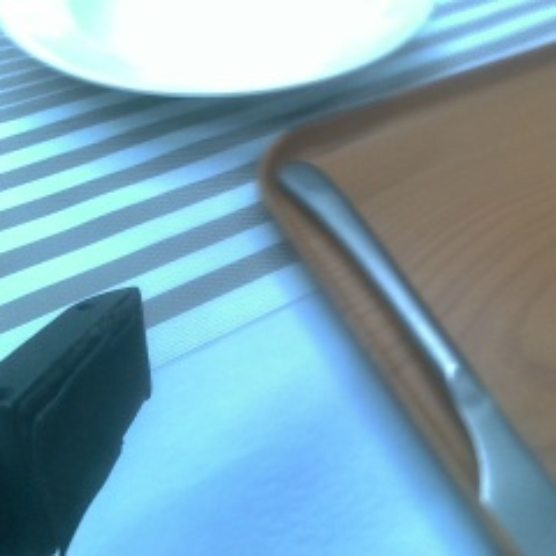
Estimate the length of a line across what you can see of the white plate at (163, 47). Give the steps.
Real span ≈ 15.4 cm
Edge pixels: (22, 47), (397, 47)
Apparent span = 397 - 22 = 375 px
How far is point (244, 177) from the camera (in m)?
0.21
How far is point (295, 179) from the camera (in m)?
0.20
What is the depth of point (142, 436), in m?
0.15
